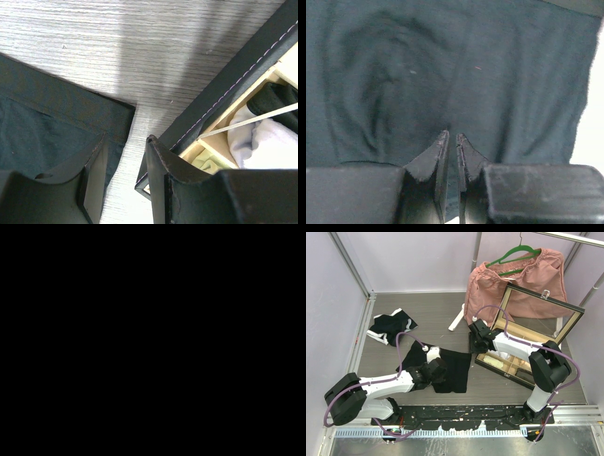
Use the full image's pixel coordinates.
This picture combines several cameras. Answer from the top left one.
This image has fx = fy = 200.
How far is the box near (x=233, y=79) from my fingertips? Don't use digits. eighty-one millimetres
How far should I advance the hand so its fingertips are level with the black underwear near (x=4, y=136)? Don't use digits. thirty-nine millimetres
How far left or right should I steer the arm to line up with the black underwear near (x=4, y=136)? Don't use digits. left by one hundred thirty-two millimetres
